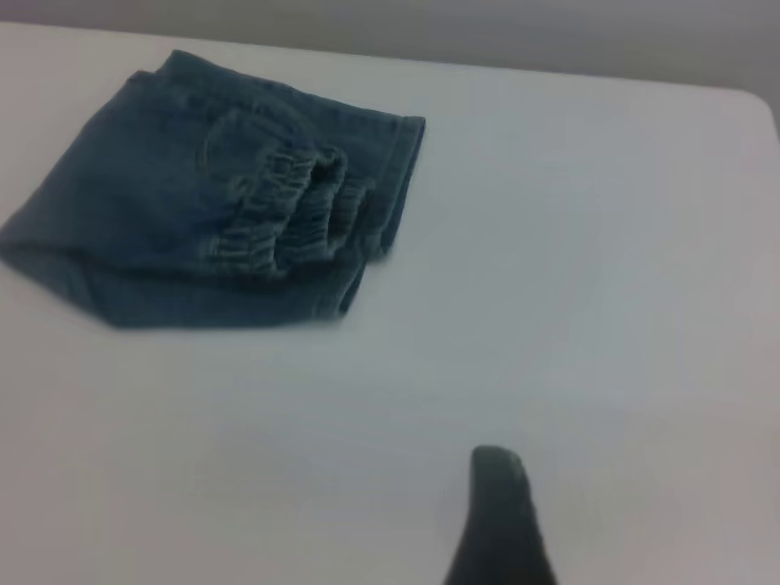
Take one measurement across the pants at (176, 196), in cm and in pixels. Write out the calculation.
Physical size ≈ 27.1 cm
Endpoints: (56, 163), (386, 254)
Size in pixels = √((386 - 56)² + (254 - 163)²) = 342 px
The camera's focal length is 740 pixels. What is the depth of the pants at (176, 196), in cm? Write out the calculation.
Distance = focal length × physical size / size in pixels = 740 × 27.1 / 342 = 58.6 cm
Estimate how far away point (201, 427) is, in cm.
49.3
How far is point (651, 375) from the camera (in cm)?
52.1
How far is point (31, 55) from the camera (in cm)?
76.2
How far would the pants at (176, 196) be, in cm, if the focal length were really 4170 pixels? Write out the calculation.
Distance = focal length × physical size / size in pixels = 4170 × 27.1 / 342 = 330.4 cm
